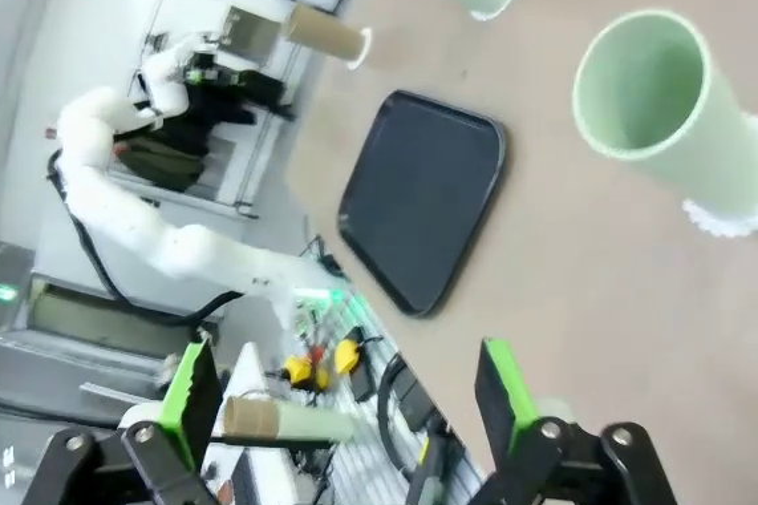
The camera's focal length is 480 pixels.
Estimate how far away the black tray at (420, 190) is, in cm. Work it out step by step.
Physical span: about 25.7 cm
Edge pixels: (381, 283), (453, 109)
Span in the image = sqrt((453 - 381)^2 + (283 - 109)^2) = 188 px
Distance = focal length * physical span / span in the image = 480 * 25.7 / 188 = 65.6 cm
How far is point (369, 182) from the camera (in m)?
0.784
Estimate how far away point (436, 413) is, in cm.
66.0
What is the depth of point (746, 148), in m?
0.206
